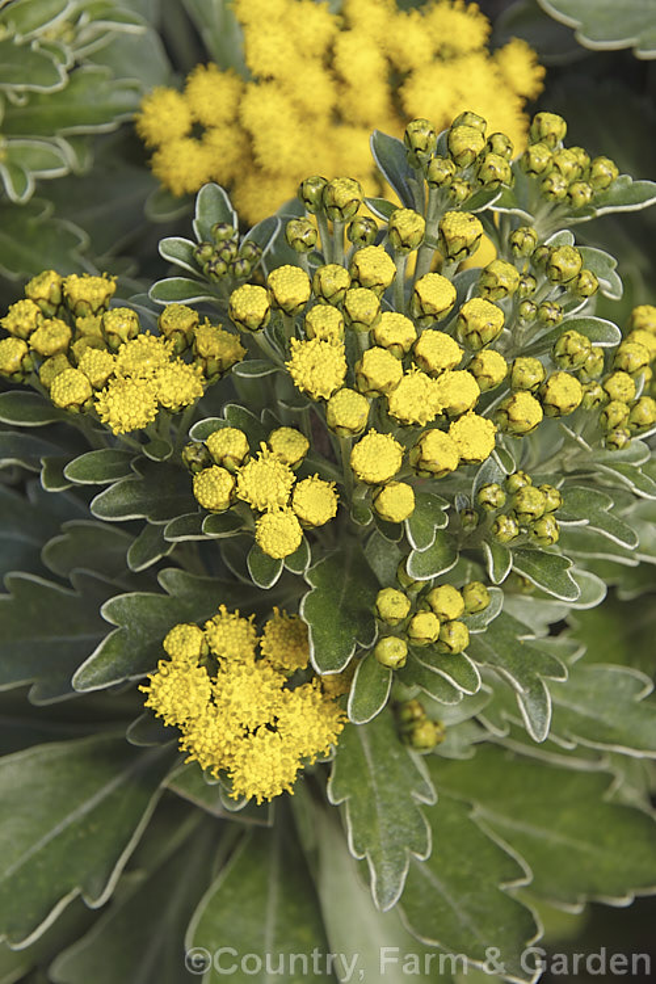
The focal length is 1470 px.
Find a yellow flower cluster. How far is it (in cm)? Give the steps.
Position in the image: (246, 702)
Endpoints: (172, 629), (311, 762)
Size in the image = sqrt((311 - 172)^2 + (762 - 629)^2) = 192 px
Real size: about 3.1 cm
Depth = focal length * real size / size in the image = 1470 * 3.1 / 192 = 23.7 cm
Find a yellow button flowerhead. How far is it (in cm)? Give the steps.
Position in the image: (285, 642)
Endpoints: (276, 608), (293, 672)
Size in the image = sqrt((293 - 276)^2 + (672 - 608)^2) = 66 px
Real size: about 1.1 cm
Depth = focal length * real size / size in the image = 1470 * 1.1 / 66 = 24.5 cm
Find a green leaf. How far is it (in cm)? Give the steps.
Position in the image: (381, 803)
Endpoints: (370, 722), (396, 900)
Size in the image = sqrt((396 - 370)^2 + (900 - 722)^2) = 180 px
Real size: about 3.1 cm
Depth = focal length * real size / size in the image = 1470 * 3.1 / 180 = 25.3 cm
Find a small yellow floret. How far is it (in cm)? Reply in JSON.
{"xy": [316, 366], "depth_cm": 21.9}
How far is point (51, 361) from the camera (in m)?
0.239
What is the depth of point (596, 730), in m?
0.282
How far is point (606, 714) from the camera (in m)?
0.284
